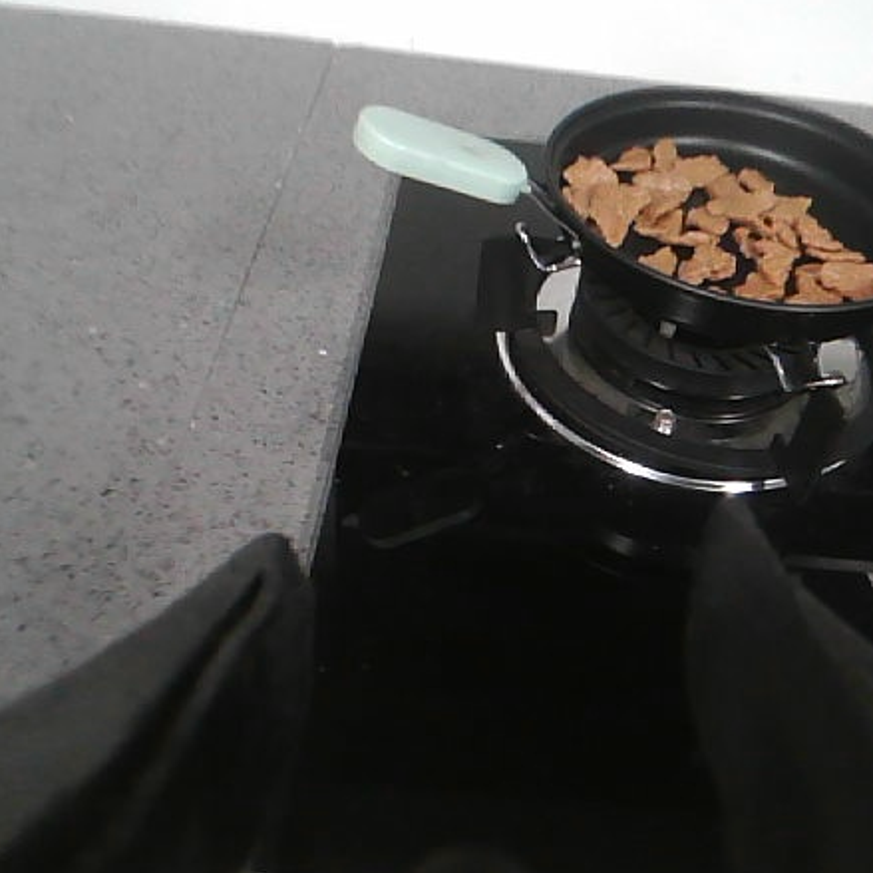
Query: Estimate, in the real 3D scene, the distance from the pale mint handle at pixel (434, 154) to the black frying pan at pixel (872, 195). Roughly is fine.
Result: Just about 8 inches.
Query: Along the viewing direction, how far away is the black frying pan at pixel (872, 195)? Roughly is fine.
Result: Close to 17 inches.
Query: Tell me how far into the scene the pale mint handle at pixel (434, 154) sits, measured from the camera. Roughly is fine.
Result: Somewhere near 13 inches.
